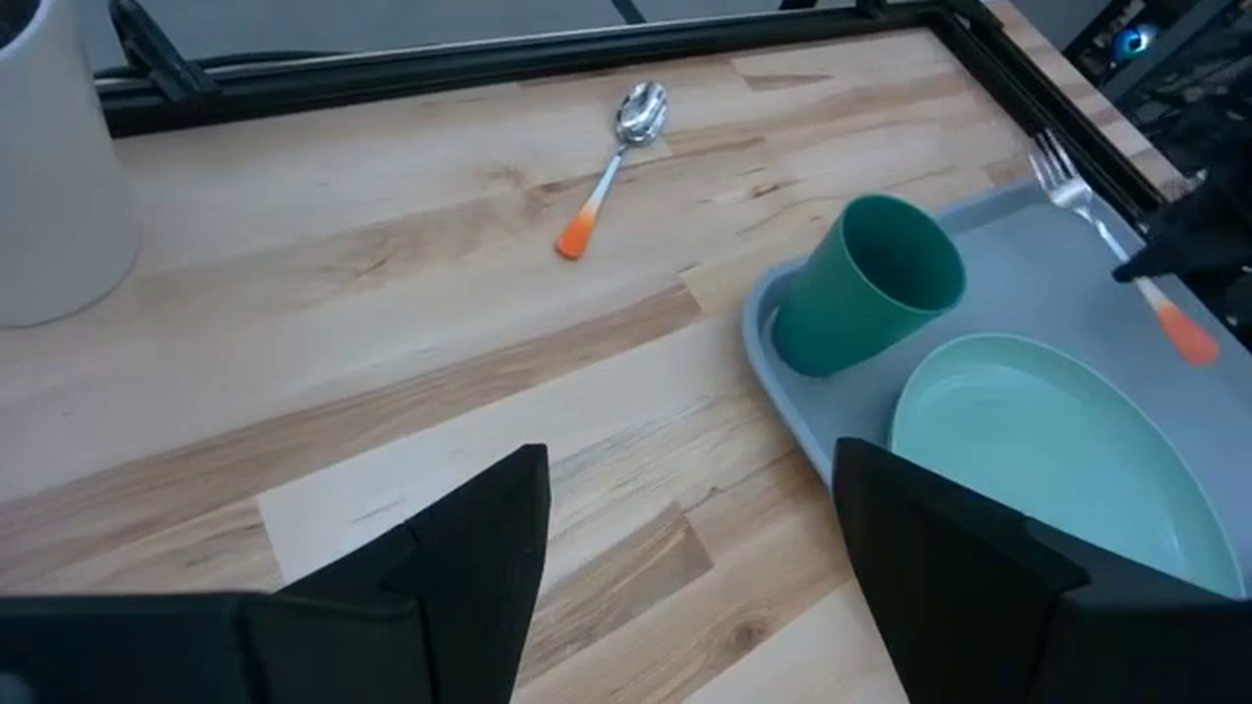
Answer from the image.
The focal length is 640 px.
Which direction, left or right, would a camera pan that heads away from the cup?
Left.

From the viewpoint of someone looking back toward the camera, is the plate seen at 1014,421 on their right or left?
Left.

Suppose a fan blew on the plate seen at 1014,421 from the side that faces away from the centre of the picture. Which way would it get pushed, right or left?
Left.

